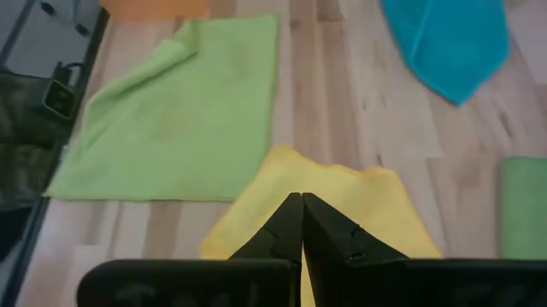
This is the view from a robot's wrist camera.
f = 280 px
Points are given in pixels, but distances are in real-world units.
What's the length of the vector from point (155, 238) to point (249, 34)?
32.2 centimetres.
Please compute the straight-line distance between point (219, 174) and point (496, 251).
30.9 centimetres.
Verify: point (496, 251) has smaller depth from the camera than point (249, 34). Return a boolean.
True
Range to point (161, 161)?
36.0 centimetres.
